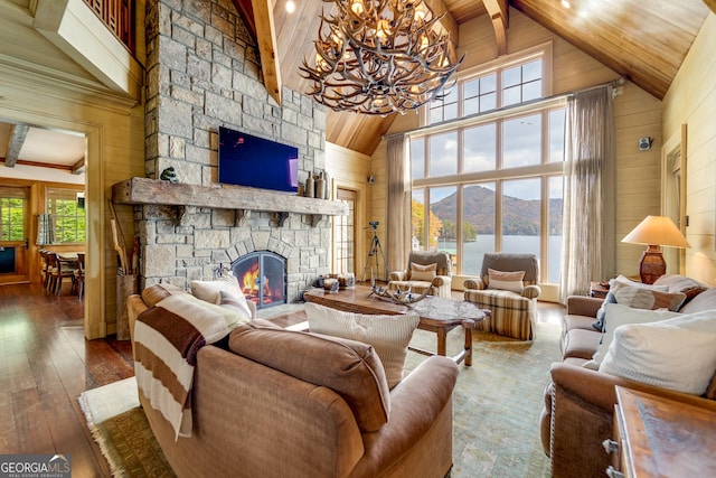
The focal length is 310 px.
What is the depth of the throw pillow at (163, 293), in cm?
190.7
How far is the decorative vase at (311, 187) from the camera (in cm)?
505.5
